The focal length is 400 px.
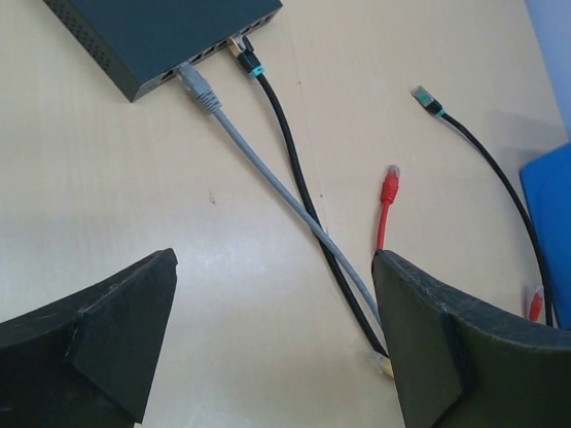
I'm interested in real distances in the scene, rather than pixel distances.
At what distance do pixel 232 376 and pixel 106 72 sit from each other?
211mm

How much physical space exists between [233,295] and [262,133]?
0.130 m

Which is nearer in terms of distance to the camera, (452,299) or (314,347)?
(452,299)

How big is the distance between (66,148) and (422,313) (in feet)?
0.731

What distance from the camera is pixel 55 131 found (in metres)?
0.235

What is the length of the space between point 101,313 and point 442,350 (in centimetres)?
7.5

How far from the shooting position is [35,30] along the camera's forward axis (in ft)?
0.796

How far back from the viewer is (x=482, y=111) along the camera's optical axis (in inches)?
21.15

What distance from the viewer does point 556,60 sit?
0.720m

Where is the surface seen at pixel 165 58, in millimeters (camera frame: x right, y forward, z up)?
(-78, 259, 100)

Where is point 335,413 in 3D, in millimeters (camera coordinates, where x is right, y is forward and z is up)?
(37, 293, -146)

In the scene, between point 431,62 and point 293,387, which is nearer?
point 293,387

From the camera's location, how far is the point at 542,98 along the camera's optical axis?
0.676 meters

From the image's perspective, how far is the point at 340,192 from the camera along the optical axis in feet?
1.151

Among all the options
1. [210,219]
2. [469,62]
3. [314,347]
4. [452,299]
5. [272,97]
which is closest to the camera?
[452,299]

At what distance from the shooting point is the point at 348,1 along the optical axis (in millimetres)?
428

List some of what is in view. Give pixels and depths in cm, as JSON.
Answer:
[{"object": "switch", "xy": [153, 12], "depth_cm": 26.3}]

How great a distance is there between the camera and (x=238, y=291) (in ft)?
0.900
